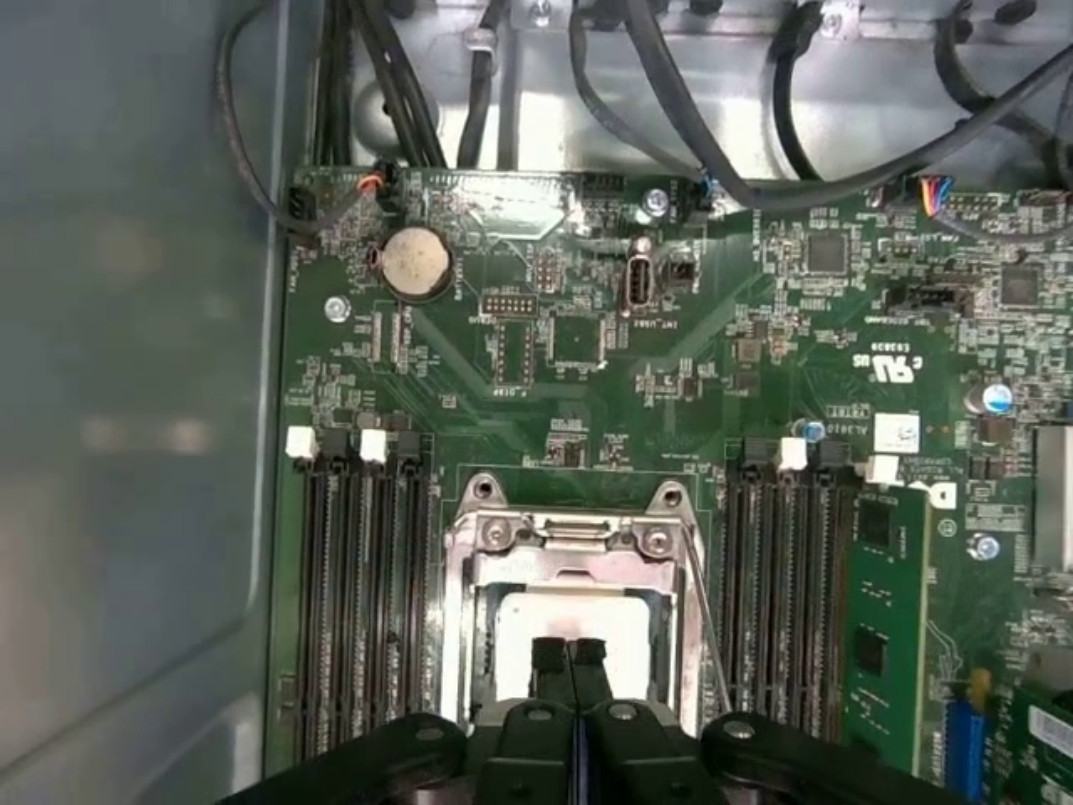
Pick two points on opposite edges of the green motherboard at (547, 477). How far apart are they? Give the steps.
Physical size ≈ 22.5 cm
Edges: (279, 466), (1034, 498)
Apparent size = √((1034 − 279)² + (498 − 466)²) = 756 px
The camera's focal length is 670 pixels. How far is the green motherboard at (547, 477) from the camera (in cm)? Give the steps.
Distance = focal length × physical size ÷ apparent size = 670 × 22.5 ÷ 756 = 19.9 cm
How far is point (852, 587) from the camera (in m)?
0.186
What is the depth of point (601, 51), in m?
0.215
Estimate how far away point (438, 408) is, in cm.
20.0
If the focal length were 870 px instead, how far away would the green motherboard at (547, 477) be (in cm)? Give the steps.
Distance = focal length × physical size ÷ apparent size = 870 × 22.5 ÷ 756 = 25.9 cm
